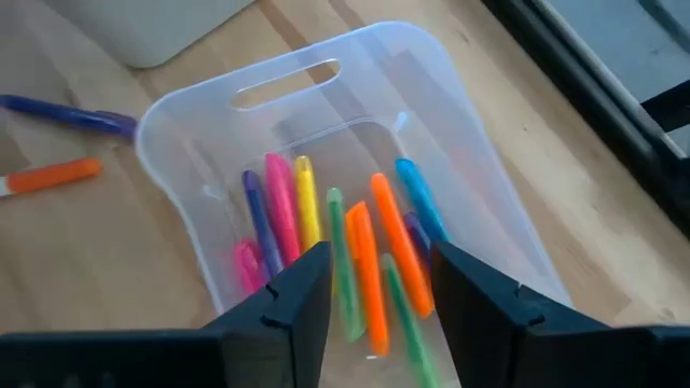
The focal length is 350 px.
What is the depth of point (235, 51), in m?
0.237
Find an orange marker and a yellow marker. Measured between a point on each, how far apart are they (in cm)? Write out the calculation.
Orange marker: at (417, 291), depth ≈ 20.1 cm
Yellow marker: at (305, 184), depth ≈ 20.9 cm
Gap across the image ≈ 9.0 cm
Depth gap = 20.9 - 20.1 = 0.8 cm
Straight-line distance = √(gap across the image² + depth gap²) = √(9.0² + 0.8²) = 9.0 cm
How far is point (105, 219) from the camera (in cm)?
21.0
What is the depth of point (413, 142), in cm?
23.2
